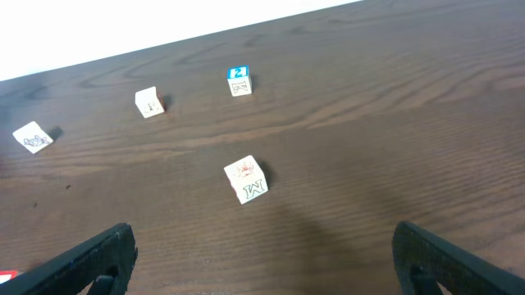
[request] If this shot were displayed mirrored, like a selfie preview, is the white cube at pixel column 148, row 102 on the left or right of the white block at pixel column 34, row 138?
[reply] left
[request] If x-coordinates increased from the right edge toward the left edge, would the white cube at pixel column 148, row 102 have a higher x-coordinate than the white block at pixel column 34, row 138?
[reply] no
